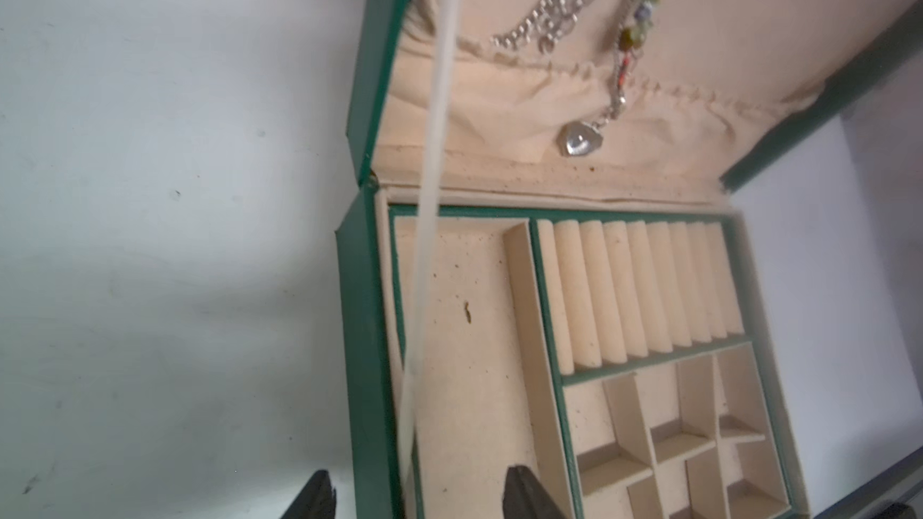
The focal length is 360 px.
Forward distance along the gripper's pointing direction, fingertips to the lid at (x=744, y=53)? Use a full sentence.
In the gripper's forward direction, the gap from the tips to the lid at (x=744, y=53) measures 10.5 cm.

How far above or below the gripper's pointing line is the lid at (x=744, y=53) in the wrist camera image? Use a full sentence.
The up/down offset of the lid at (x=744, y=53) from the tool axis, in the end effector's frame, is 9.9 cm up.

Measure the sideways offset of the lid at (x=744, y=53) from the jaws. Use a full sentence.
The left/right displacement of the lid at (x=744, y=53) relative to the tool tip is 12.9 cm right.

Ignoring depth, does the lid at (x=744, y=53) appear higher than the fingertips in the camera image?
Yes.

